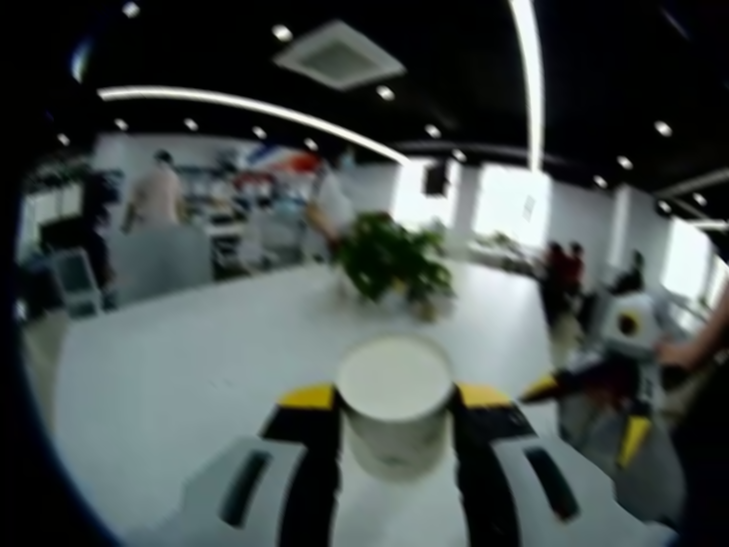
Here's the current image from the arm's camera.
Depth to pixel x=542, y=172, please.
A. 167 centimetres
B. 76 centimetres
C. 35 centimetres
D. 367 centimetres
D.
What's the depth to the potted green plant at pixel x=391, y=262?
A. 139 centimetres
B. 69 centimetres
B.
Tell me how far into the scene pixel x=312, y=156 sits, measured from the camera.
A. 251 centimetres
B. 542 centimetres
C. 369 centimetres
B.
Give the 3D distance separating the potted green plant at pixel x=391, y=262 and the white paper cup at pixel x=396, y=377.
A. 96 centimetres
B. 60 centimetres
B.
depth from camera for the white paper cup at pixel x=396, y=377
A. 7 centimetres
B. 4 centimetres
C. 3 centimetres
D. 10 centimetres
D.
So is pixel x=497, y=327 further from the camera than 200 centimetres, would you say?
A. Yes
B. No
B.
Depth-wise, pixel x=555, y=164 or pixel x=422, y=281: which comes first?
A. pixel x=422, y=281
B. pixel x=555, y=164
A.
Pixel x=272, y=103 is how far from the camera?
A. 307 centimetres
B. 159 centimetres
A.
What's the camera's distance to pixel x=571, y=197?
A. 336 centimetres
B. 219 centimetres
A.
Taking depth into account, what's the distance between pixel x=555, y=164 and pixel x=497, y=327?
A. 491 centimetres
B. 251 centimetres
A.
